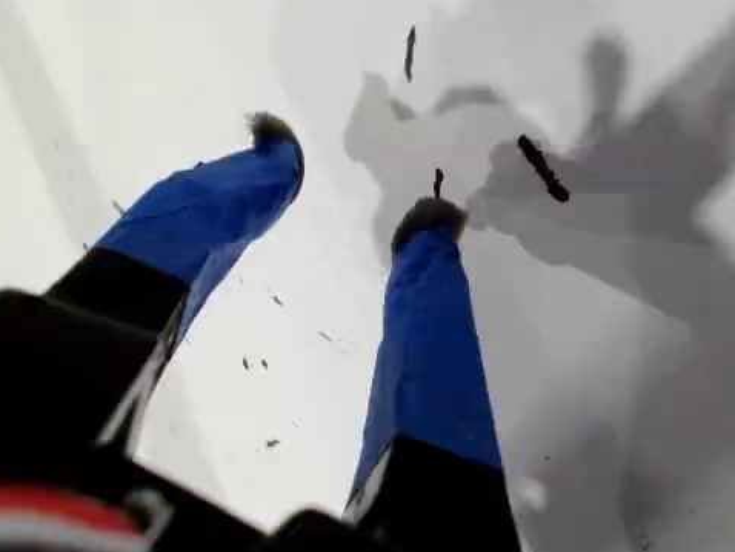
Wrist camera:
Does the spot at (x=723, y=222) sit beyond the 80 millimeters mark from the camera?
yes
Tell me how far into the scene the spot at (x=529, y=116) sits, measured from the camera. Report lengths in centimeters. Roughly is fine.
approximately 16 centimeters
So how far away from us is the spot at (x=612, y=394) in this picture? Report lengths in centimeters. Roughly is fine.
approximately 16 centimeters
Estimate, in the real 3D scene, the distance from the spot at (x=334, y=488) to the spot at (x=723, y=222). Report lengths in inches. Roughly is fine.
approximately 6 inches
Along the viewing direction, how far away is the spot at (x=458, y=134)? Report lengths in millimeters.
approximately 172 millimeters
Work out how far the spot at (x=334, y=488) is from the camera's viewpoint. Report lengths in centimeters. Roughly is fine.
approximately 23 centimeters
